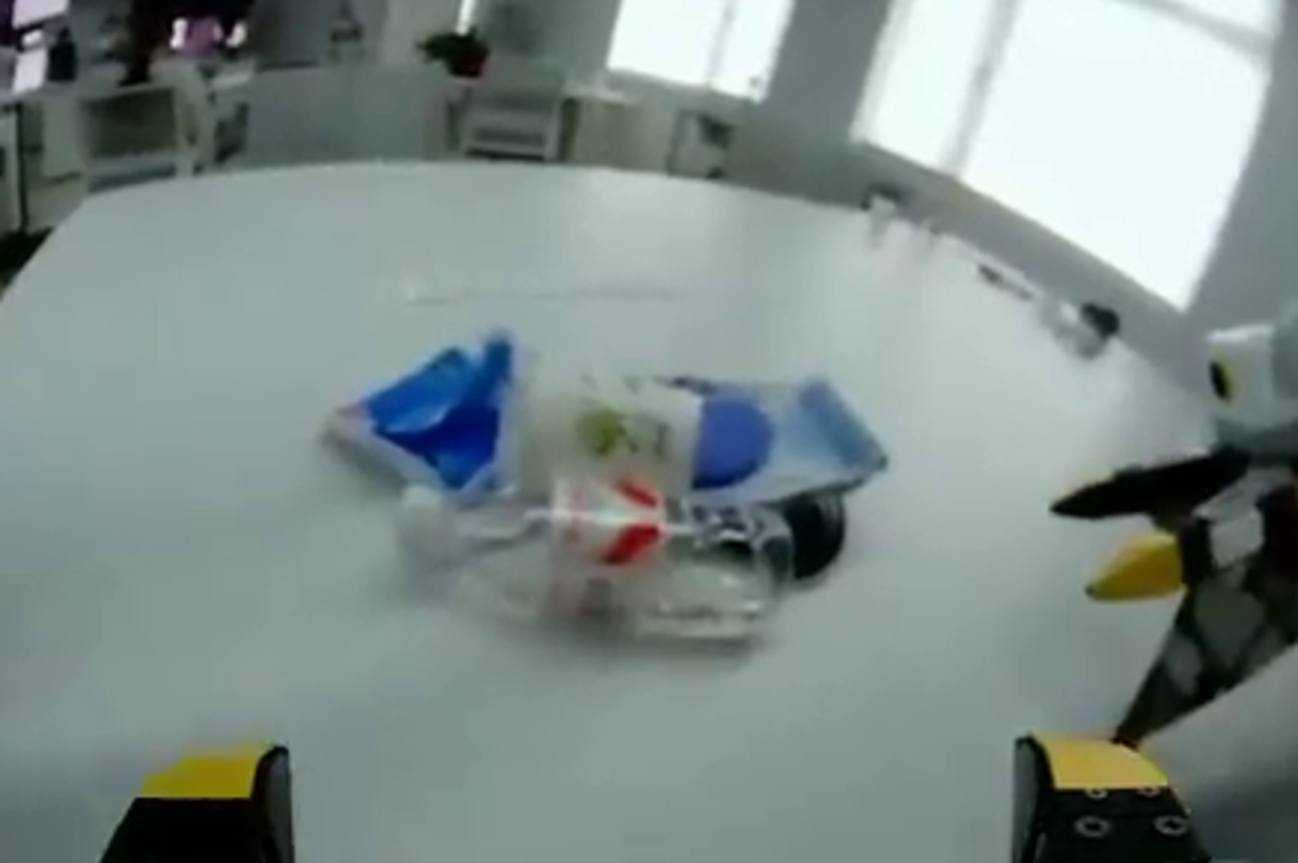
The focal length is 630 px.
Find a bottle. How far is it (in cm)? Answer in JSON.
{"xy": [620, 554], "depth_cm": 25.9}
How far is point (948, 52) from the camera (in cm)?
201.1
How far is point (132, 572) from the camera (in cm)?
23.3
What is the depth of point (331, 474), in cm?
32.3
